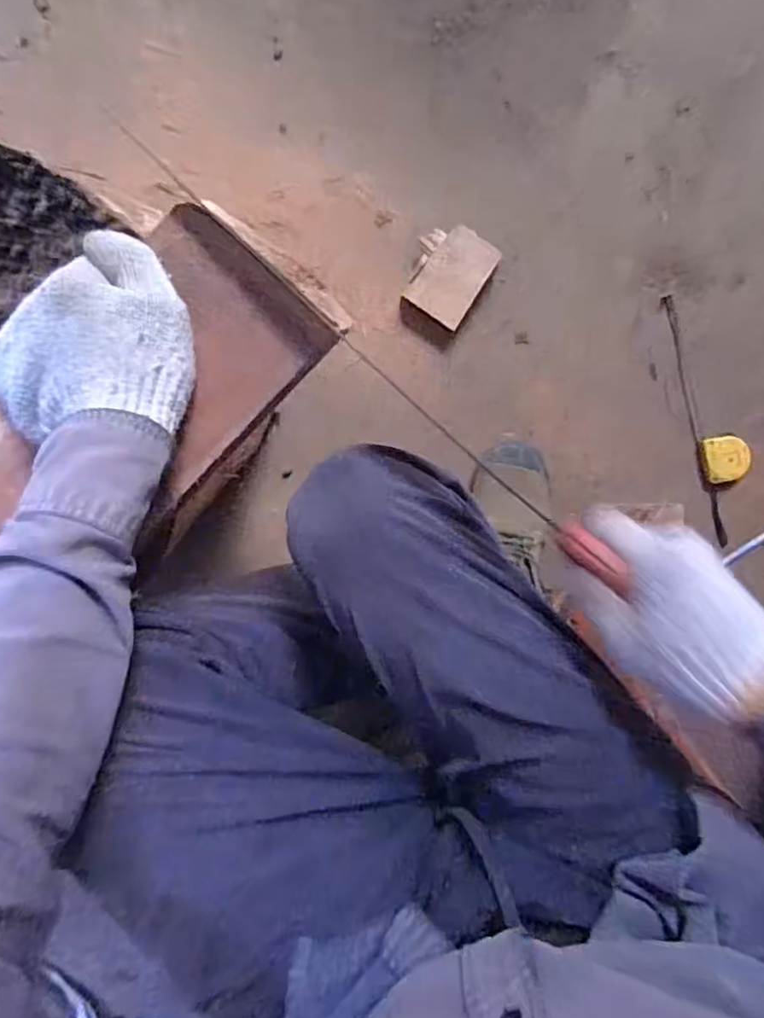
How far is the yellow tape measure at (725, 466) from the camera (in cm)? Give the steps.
Opposite edges: (725, 434), (725, 490)
True size ≈ 7.3 cm
Size in the image = 490 − 434 = 56 px
Focal length ≈ 610 px
Distance from the camera = focal length × true size ÷ size in the image = 610 × 7.3 ÷ 56 = 79.5 cm
